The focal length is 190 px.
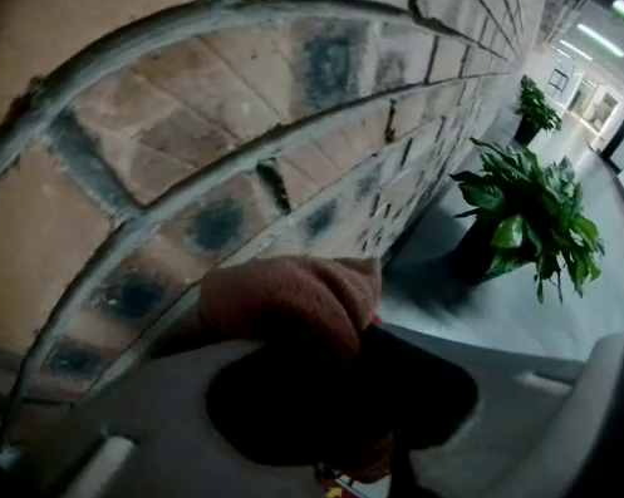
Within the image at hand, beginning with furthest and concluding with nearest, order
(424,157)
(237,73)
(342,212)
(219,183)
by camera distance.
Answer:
(424,157), (342,212), (219,183), (237,73)

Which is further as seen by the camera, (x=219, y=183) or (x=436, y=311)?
(x=436, y=311)

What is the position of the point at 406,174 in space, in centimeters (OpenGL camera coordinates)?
(15.0, 12.0, -26.7)

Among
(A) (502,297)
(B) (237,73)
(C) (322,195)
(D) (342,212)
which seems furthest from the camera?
(A) (502,297)

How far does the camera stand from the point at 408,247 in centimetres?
78.3

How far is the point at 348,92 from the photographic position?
3.67 inches

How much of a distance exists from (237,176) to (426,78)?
0.663 feet

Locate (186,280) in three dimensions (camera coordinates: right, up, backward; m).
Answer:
(-0.079, -0.020, -0.111)

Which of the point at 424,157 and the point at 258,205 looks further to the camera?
the point at 424,157

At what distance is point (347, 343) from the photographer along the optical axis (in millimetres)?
85

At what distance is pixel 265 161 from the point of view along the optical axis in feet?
0.32

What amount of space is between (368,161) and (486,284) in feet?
2.99

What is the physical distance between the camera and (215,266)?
12.2cm

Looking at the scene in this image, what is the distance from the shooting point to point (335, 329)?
0.274 feet

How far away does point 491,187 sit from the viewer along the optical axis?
0.33 m

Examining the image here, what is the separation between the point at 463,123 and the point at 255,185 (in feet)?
1.83

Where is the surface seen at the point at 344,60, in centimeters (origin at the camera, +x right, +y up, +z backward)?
(1.4, 10.4, -7.5)

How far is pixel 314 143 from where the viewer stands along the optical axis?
0.357ft

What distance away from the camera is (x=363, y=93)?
10.1 cm

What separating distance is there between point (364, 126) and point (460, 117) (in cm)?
37.3

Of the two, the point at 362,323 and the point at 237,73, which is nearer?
the point at 237,73

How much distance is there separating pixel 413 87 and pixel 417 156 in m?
0.14

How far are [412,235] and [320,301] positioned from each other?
2.830ft
